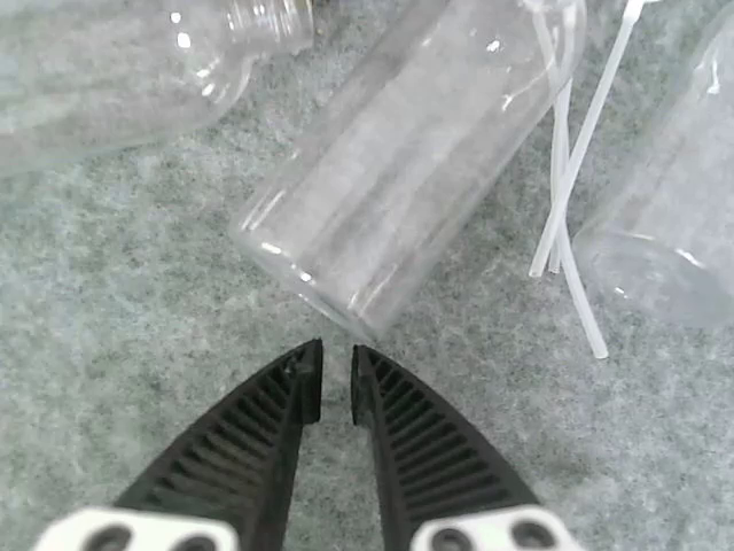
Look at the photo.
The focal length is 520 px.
- Tell me which of pixel (496,385) and pixel (496,459) sits nearer to the lens. Answer in a sentence.
- Pixel (496,459) is closest.
- how far away is pixel (297,18) from pixel (47,239)
Give it in inches. Tell me briefly.
- Close to 3.3 inches.
- Need depth of pixel (422,287) from the camera. Give it in inches. Answer in a sentence.
- I'd estimate 5.5 inches.
- What's the depth of pixel (297,18) in this frame (inches)? Tell me briefly.
- About 5.4 inches from the camera.
